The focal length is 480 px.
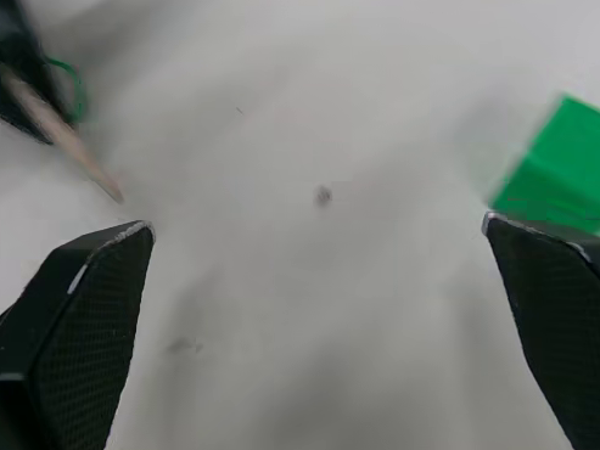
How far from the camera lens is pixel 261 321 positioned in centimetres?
13.5

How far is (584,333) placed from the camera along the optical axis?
0.240 ft

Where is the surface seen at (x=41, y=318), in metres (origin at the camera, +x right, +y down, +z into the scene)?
(-0.033, 0.012, 0.060)

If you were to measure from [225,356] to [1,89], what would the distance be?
0.099m

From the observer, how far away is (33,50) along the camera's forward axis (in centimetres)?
13.6

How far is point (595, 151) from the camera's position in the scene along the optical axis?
130mm

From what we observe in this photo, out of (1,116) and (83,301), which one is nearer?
(83,301)

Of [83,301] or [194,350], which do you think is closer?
[83,301]

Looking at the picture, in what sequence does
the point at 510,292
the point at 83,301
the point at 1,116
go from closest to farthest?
the point at 83,301 → the point at 510,292 → the point at 1,116

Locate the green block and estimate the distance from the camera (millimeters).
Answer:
(575, 164), 128 millimeters

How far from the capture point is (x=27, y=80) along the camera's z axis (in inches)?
5.38

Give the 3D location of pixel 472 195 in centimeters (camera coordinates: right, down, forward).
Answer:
(5.4, -0.9, 15.2)

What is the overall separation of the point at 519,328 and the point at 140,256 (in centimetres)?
7.6

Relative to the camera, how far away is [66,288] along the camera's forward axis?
0.064m

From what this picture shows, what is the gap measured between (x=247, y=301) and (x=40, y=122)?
0.266 feet

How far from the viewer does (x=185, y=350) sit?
127 millimetres

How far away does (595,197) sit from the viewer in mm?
124
